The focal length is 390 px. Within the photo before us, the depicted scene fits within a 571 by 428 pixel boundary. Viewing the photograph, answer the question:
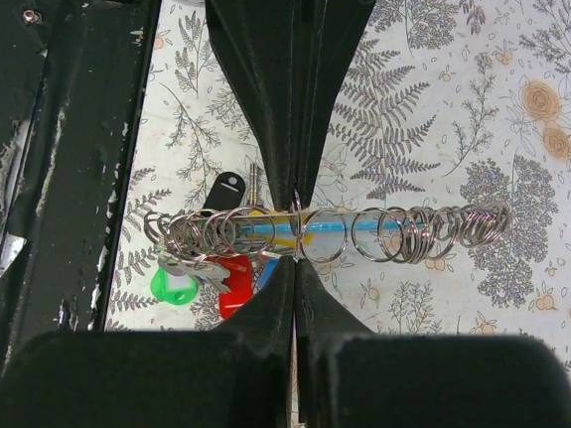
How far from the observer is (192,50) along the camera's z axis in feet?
0.98

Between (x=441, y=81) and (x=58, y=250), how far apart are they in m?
0.32

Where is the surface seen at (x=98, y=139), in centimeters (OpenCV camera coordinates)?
(-12.8, -5.1, 27.1)

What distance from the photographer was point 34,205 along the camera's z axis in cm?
25.4

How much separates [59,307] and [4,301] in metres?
0.03

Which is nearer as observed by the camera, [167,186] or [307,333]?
[307,333]

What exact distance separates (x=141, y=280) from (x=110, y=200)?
0.06 meters

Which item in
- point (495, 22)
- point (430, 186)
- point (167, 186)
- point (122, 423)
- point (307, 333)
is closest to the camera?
point (122, 423)

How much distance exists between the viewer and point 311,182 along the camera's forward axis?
0.14 meters

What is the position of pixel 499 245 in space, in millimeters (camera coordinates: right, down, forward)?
(169, 25, 299)

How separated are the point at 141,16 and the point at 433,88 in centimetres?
24.0

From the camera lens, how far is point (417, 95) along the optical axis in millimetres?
320

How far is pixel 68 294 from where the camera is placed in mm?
245

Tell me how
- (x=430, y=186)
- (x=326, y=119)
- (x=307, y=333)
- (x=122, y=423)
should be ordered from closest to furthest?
(x=122, y=423)
(x=307, y=333)
(x=326, y=119)
(x=430, y=186)

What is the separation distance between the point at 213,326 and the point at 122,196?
0.349 feet

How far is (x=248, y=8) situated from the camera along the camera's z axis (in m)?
0.10

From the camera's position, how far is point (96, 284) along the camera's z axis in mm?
249

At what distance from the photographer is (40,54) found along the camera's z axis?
27.6 centimetres

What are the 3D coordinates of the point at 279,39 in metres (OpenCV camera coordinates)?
(-0.002, -0.049, 0.109)

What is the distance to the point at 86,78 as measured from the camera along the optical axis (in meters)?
0.28

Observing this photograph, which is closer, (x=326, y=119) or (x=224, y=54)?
(x=326, y=119)

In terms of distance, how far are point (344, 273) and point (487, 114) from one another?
19.0cm

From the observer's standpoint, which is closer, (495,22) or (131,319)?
(131,319)
